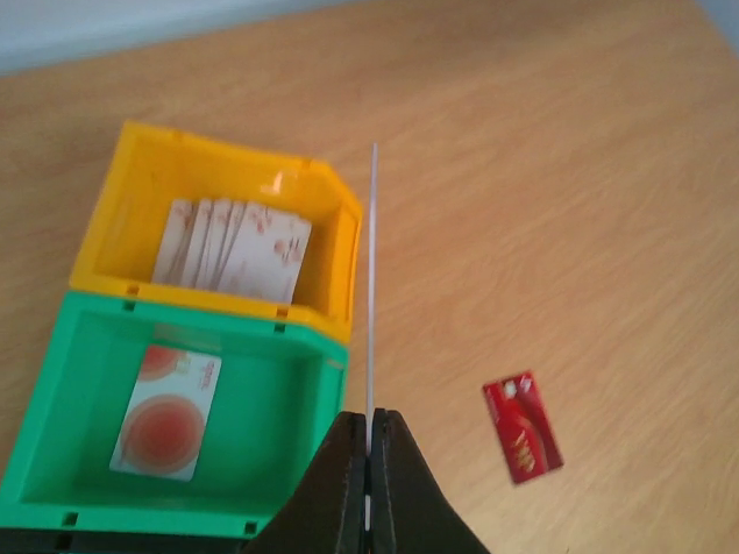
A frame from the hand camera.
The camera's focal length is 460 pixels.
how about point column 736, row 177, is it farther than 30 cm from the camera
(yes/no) yes
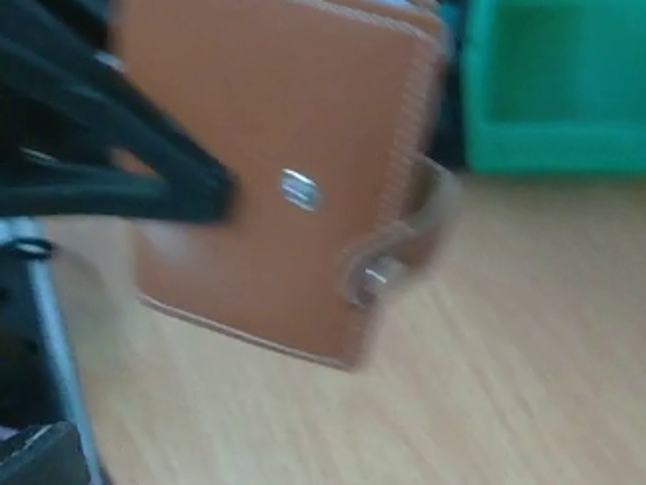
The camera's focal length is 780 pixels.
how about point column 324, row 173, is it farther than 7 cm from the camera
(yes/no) yes
